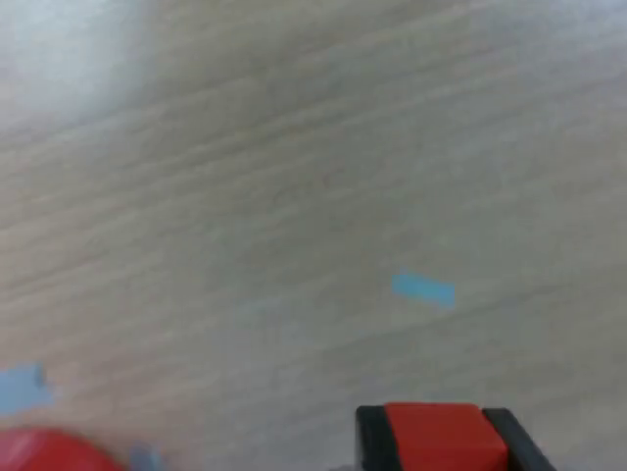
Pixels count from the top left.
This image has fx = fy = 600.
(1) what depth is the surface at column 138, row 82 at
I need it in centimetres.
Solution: It's about 20.2 centimetres away.
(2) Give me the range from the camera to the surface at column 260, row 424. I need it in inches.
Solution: It's 9.0 inches away.
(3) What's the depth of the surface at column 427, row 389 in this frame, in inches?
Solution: That's 9.0 inches.
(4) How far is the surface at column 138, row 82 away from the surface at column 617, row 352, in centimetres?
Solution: It's about 20.0 centimetres.
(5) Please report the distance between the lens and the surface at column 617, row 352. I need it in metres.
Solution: Roughly 0.229 metres.
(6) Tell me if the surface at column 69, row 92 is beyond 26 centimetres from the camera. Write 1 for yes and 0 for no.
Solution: 0
